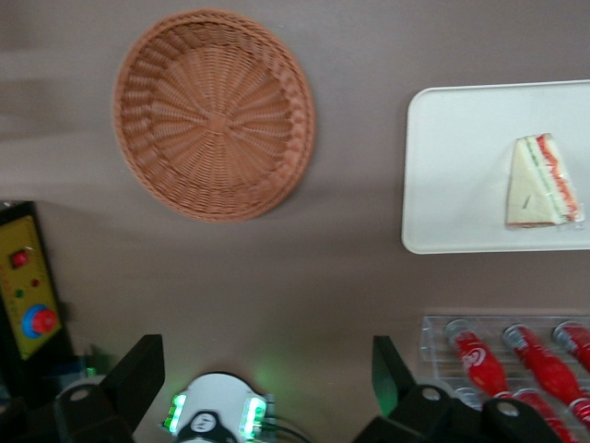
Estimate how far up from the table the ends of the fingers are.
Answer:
I'd estimate 17.5 inches.
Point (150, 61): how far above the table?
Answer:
Its height is 1.4 inches.
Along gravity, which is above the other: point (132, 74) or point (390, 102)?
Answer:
It's point (132, 74).
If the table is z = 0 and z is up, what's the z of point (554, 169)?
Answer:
It's 2.0 inches up.
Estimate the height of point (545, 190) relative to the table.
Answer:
It's 2.7 inches up.
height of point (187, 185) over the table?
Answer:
Its height is 0.8 inches.
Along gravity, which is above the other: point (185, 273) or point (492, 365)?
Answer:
Point (492, 365) is higher.
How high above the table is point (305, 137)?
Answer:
It's 1.9 inches up.
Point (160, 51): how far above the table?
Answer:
Its height is 1.3 inches.
